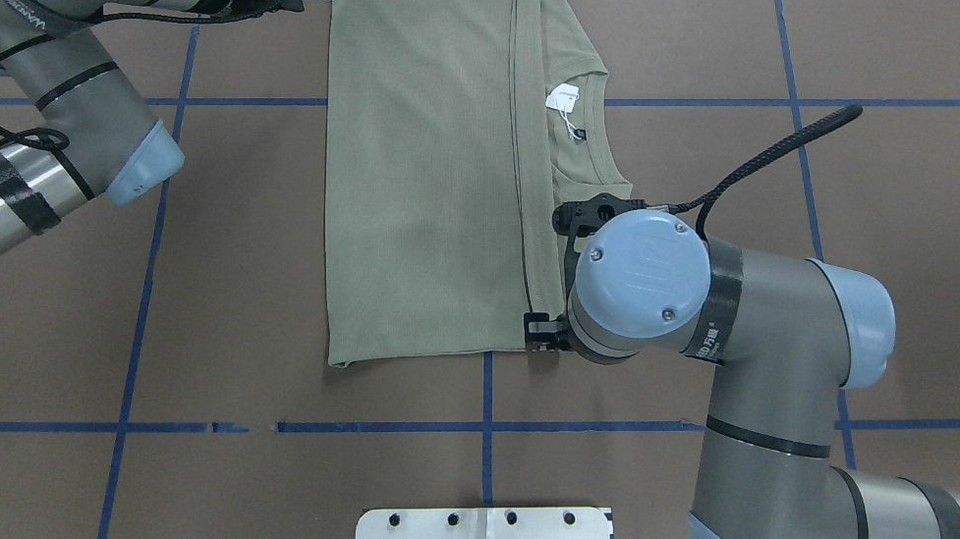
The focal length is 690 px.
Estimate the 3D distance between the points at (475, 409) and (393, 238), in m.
0.22
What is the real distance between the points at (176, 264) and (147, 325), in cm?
7.5
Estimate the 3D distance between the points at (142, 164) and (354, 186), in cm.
27.5
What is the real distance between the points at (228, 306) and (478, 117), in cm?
37.5
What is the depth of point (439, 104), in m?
0.89
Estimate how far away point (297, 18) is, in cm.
94.1
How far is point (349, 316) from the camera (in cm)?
77.2
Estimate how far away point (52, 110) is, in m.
0.58
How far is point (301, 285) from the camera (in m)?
0.82
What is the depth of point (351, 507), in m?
0.73
